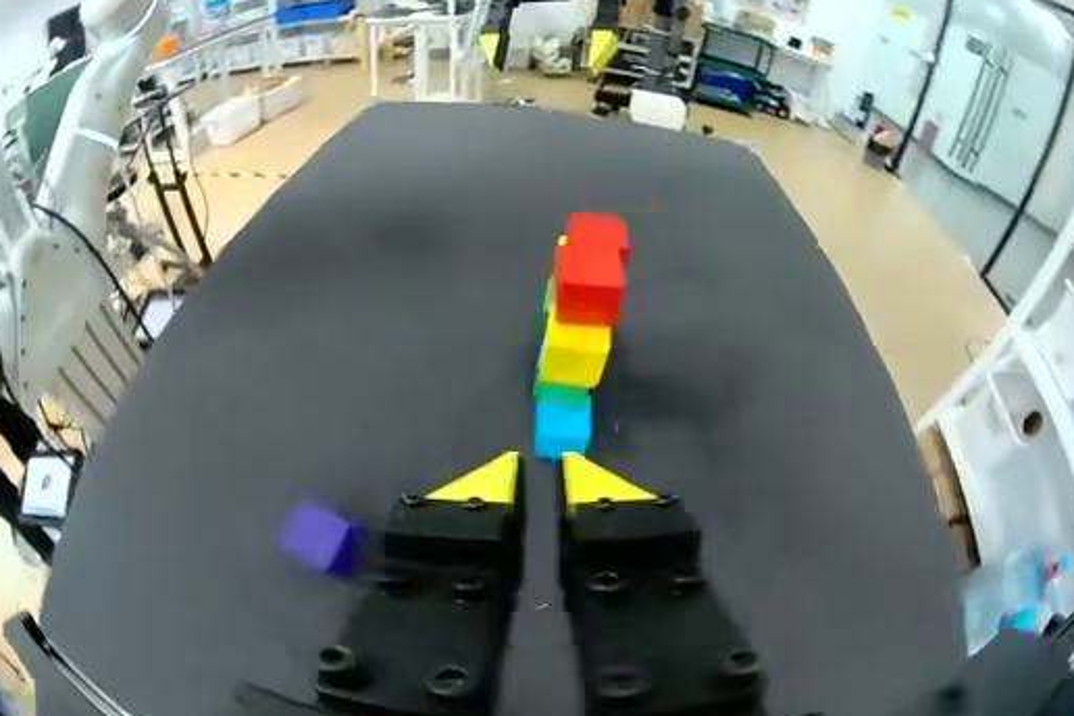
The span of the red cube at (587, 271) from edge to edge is 3 cm.
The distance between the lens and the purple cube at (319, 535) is 17 cm.
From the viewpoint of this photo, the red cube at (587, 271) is 21 cm away.
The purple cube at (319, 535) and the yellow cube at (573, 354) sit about 16 cm from each other.
